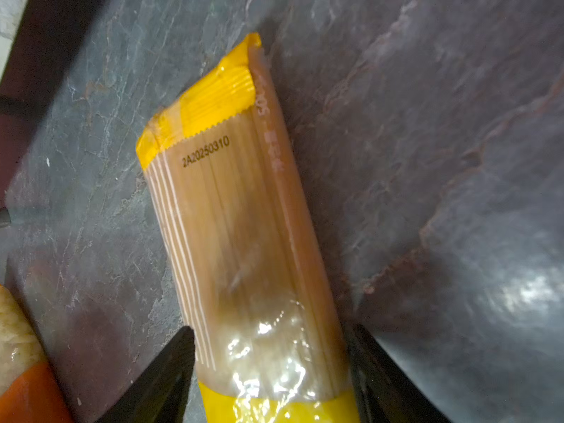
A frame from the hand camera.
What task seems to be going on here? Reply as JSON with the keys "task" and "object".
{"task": "picking up or placing a packet", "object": "clear packet with yellow ends"}
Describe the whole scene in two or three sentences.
A clear packet with yellow ends and tan contents lies on a dark grey, veined surface, with two dark gripper fingers at the bottom of the view. Part of another package, orange and beige, shows at the left edge. A dark reddish-brown edge runs across the top left corner.
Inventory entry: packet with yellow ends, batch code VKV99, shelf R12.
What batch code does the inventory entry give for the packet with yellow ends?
The batch code is VKV99.
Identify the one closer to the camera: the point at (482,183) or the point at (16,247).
point at (482,183)
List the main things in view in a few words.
Yellow-ended packet, orange and beige package, gripper fingers, dark grey surface
